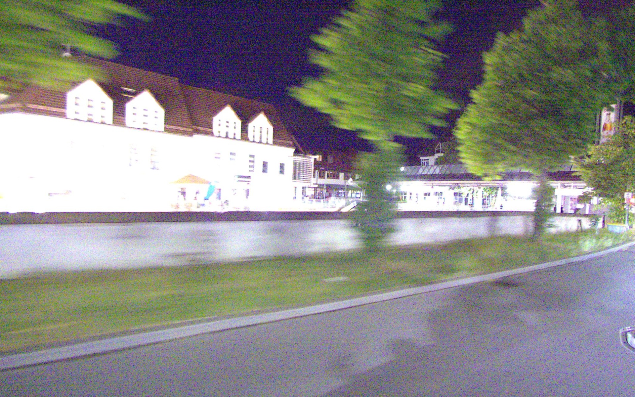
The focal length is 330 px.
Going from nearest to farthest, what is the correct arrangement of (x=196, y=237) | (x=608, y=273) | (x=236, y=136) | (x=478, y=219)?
(x=196, y=237) < (x=608, y=273) < (x=478, y=219) < (x=236, y=136)

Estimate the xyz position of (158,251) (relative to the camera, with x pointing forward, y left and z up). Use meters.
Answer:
(5.88, 2.91, -0.88)

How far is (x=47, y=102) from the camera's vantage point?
25.5 metres

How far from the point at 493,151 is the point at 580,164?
8002 millimetres

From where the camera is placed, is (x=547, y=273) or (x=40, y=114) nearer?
(x=547, y=273)

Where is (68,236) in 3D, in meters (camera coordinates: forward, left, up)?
(5.21, 4.03, -0.55)

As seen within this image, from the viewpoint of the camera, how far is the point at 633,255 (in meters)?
9.62

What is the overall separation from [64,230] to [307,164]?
122 ft

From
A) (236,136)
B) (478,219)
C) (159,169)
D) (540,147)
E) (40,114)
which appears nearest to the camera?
(540,147)

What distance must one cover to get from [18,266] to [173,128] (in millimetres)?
28118

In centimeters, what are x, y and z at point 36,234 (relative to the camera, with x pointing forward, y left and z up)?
(502, 436, -50)

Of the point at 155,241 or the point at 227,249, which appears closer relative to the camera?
the point at 155,241

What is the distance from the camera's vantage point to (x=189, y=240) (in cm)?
614

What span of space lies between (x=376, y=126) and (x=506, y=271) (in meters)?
4.09

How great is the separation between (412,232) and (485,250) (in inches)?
75.3

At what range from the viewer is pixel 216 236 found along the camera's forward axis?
6357mm

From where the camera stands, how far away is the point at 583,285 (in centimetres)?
603

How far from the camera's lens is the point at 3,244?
15.8 ft

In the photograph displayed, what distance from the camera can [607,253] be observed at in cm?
986

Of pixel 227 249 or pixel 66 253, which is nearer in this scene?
pixel 66 253

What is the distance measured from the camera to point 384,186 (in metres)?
6.43

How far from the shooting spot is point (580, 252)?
9.23 metres

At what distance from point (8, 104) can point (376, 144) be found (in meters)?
31.7
